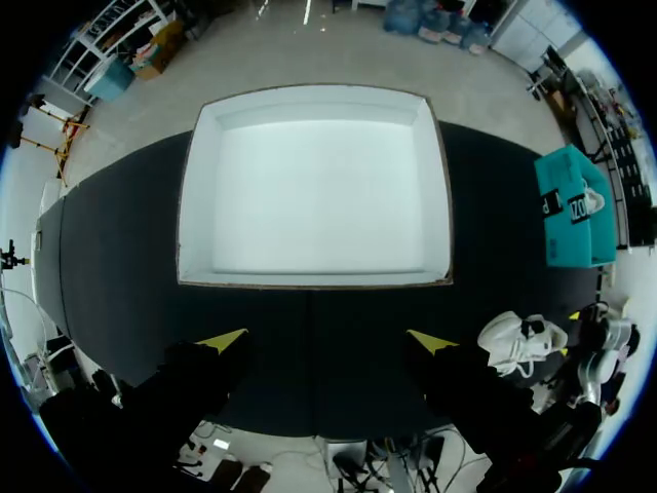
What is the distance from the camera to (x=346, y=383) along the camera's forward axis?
350 millimetres

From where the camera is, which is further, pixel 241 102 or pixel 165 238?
pixel 165 238

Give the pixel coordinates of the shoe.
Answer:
[524,342]

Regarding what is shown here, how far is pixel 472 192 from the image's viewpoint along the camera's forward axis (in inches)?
13.79

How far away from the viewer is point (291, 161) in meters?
0.35

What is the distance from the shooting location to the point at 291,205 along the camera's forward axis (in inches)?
13.83

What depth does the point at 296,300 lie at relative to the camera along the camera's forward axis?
35.2cm

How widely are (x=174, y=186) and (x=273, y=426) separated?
0.56 metres

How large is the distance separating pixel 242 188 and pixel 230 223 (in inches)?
2.58

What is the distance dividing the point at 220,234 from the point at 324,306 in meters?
0.22

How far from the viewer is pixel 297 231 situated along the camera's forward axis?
35.1 cm

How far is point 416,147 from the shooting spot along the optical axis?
0.34 metres

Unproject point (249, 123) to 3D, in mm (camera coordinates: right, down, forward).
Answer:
(-151, -245, 343)

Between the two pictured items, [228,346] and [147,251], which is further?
[147,251]

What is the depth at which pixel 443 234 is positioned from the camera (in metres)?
0.27

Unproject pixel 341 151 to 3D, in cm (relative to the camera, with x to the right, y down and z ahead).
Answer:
(2.2, -17.5, 35.1)

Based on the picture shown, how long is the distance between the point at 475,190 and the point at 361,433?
570 mm

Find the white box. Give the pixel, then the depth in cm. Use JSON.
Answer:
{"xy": [313, 189], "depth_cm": 35.1}

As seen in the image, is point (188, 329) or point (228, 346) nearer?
point (228, 346)
